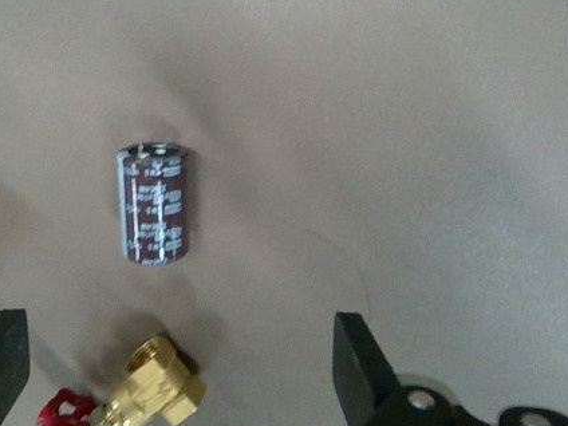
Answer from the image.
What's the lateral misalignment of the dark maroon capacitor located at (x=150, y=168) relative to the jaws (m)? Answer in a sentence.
For the fingers to line up with the dark maroon capacitor located at (x=150, y=168), the hand should shift 0.015 m left.
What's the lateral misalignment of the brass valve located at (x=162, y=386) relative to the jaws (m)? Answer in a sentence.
For the fingers to line up with the brass valve located at (x=162, y=386), the hand should shift 0.013 m left.
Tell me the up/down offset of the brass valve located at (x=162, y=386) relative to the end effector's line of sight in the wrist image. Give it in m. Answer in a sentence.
Viewed through the wrist-mounted camera, the brass valve located at (x=162, y=386) is displaced vertically from the gripper's boresight by 0.057 m down.
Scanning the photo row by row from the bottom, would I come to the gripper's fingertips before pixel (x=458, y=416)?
No.
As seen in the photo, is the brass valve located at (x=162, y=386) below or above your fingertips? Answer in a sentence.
In the photo, the brass valve located at (x=162, y=386) is below the fingertips.
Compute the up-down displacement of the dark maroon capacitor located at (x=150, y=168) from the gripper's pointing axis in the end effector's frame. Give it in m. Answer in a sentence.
In the wrist camera image, the vertical offset of the dark maroon capacitor located at (x=150, y=168) from the gripper's pointing line is 0.048 m up.
